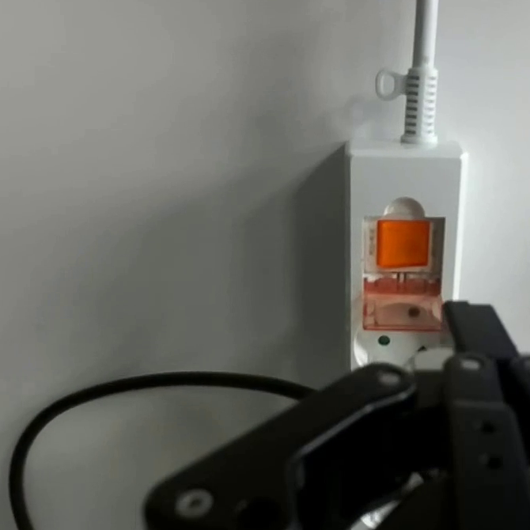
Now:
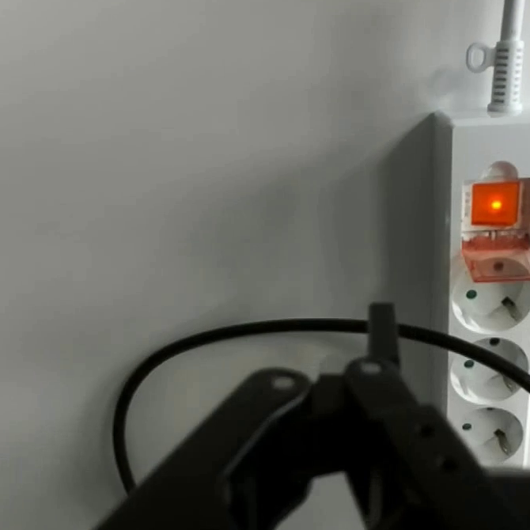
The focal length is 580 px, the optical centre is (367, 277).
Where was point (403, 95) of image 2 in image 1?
[318, 122]
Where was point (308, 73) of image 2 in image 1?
[213, 93]
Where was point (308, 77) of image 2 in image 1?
[212, 97]
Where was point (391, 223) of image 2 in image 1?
[302, 261]
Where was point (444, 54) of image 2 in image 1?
[361, 82]
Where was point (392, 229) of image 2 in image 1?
[303, 268]
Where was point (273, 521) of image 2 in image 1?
on the gripper
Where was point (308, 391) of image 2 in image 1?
on the gripper
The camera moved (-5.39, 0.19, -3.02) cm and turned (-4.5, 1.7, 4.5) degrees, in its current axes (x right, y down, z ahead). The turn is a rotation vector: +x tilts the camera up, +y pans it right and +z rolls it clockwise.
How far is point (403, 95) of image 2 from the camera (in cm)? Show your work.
Match in image 1: (318, 122)
Lens distortion: small
With the camera's turn undone = (318, 122) rotated by (4.5, -1.7, -4.5) degrees = (285, 77)
Parallax in x = 285 − 403 = -118 px
Pixels from centre = 285 − 367 = -82 px
Depth = (focal length × move right − pixels from centre × move ahead) ÷ parallax = (580 × (-5.39) − (-82) × (-3.02)) ÷ (-118) = (-3126.2 − 247.64) ÷ (-118) = -3373.84 ÷ (-118) = 28.6 cm
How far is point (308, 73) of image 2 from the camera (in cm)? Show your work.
Match in image 1: (213, 93)
Lens distortion: small
With the camera's turn undone = (213, 93) rotated by (4.5, -1.7, -4.5) degrees = (173, 54)
Parallax in x = 173 − 308 = -135 px
Pixels from centre = 173 − 367 = -194 px
Depth = (focal length × move right − pixels from centre × move ahead) ÷ parallax = (580 × (-5.39) − (-194) × (-3.02)) ÷ (-135) = (-3126.2 − 585.88) ÷ (-135) = -3712.08 ÷ (-135) = 27.5 cm
